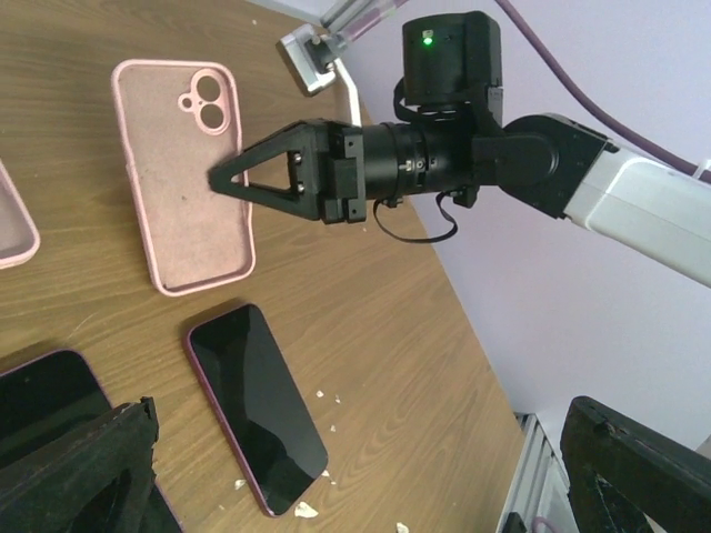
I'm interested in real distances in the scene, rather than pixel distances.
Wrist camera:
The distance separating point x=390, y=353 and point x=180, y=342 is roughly 0.246 m.
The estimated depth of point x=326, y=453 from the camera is 0.354 m.
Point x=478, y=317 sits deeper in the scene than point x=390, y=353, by 0.243 m.
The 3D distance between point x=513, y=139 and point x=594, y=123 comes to 0.369 m.
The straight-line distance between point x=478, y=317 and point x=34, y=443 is 0.628 m.
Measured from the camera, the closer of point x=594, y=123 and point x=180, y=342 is point x=180, y=342.
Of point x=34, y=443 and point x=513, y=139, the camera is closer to point x=34, y=443.
